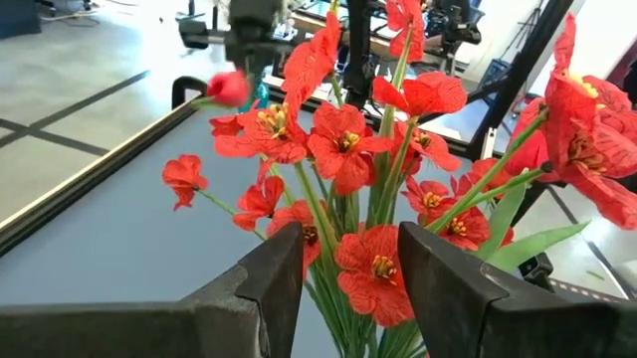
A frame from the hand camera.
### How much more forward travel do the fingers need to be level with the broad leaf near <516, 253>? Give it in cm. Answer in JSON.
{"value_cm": 7}

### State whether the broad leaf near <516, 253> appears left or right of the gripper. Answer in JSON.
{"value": "right"}

